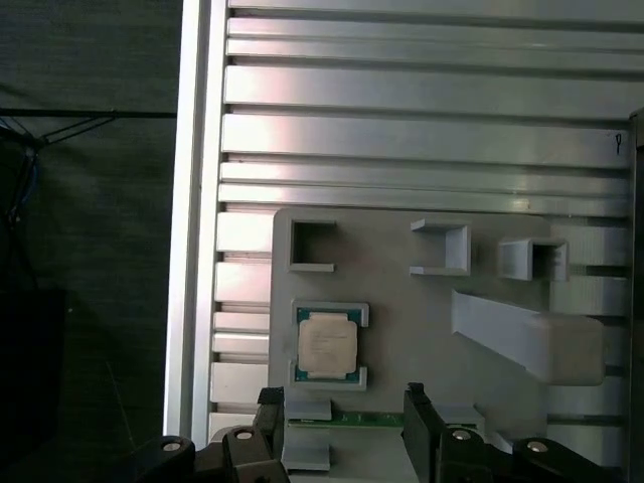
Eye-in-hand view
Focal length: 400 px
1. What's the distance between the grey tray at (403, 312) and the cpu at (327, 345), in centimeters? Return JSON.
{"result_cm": 6}
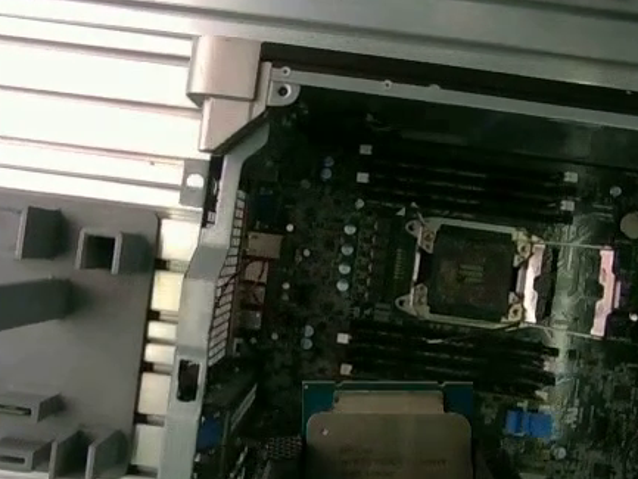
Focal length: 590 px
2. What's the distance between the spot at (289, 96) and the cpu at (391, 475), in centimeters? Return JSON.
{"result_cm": 19}
